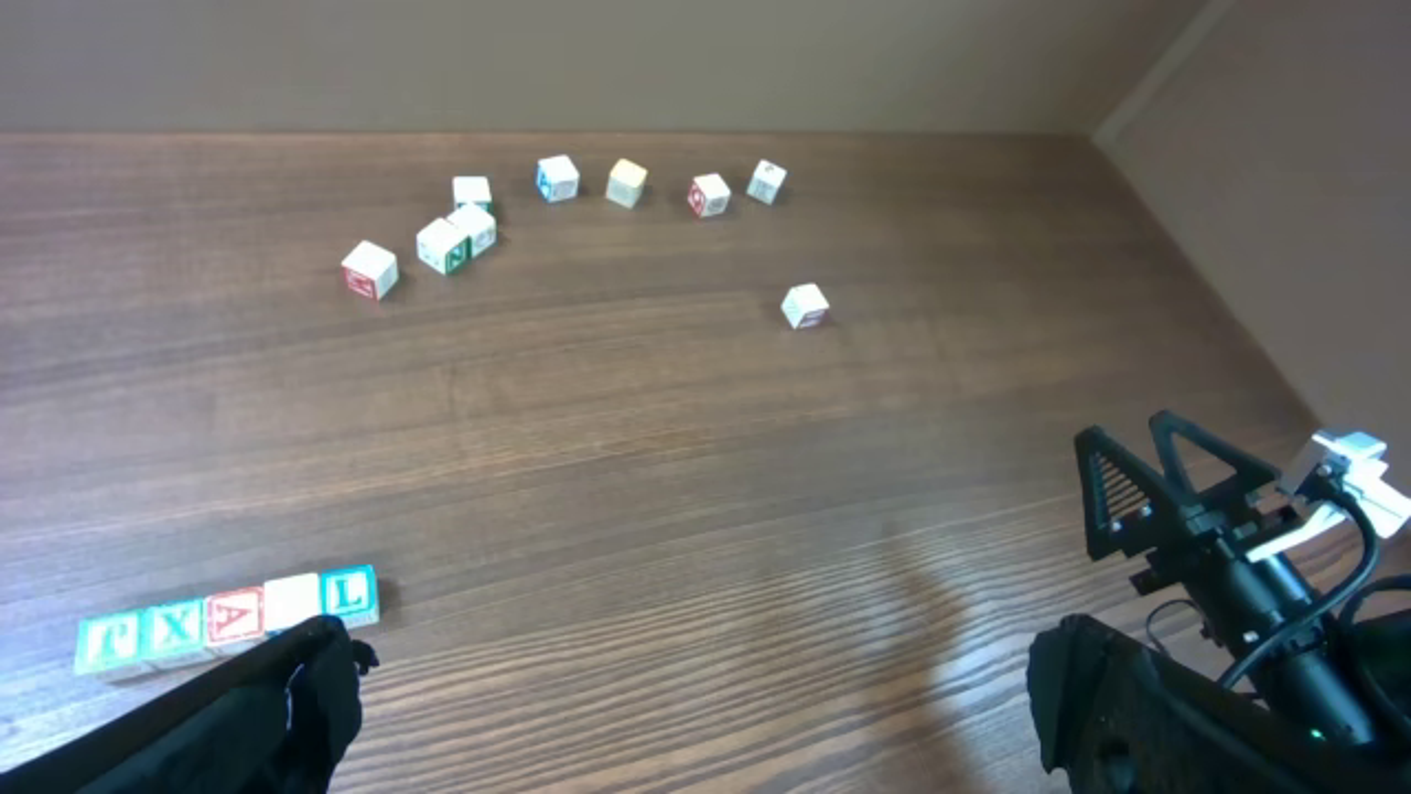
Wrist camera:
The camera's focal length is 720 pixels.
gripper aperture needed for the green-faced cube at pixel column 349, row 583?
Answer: Best guess: 31 millimetres.
